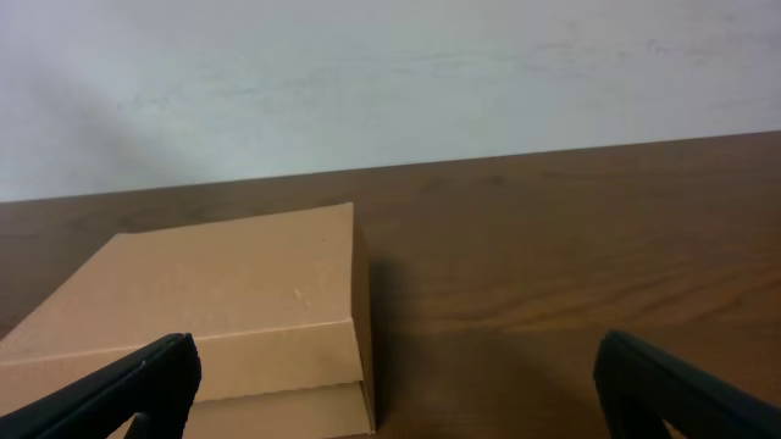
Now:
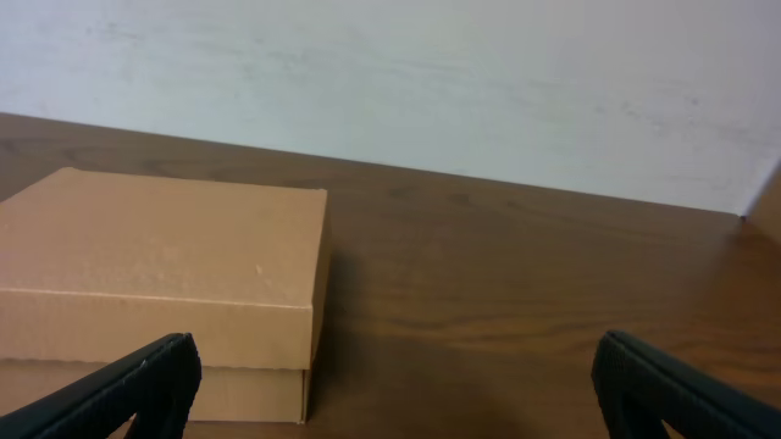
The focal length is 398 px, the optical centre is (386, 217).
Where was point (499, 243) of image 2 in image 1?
[542, 217]
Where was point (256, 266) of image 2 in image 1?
[294, 290]
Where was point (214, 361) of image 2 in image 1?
[273, 387]
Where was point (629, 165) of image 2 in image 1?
[669, 104]
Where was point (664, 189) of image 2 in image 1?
[717, 121]
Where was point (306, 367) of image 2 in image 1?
[361, 378]
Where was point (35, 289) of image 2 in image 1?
[105, 348]
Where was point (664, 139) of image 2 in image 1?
[704, 68]
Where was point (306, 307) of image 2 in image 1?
[347, 321]
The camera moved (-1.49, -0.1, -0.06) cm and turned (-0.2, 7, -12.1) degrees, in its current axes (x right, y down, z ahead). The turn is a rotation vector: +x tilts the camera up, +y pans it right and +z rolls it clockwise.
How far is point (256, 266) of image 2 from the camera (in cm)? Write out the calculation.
Same point in image 1: (294, 290)
Lens distortion: small
Without the rotation = (294, 290) rotated by (0.2, -7, 12.1) degrees = (228, 264)
Shift in x = 228 - 256 = -28 px
Pixels from centre = 228 - 386 = -158 px
Depth = (focal length * move right - pixels from centre * move ahead) / shift = (398 * (-1.49) - (-158) * (-0.06)) / (-28) = (-593.02 - 9.48) / (-28) = -602.5 / (-28) = 21.5 cm
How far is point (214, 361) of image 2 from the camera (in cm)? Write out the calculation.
Same point in image 1: (273, 387)
Lens distortion: small
Without the rotation = (273, 387) rotated by (0.2, -7, 12.1) degrees = (183, 360)
Shift in x = 183 - 214 = -31 px
Pixels from centre = 183 - 386 = -203 px
Depth = (focal length * move right - pixels from centre * move ahead) / shift = (398 * (-1.49) - (-203) * (-0.06)) / (-31) = (-593.02 - 12.18) / (-31) = -605.2 / (-31) = 19.5 cm
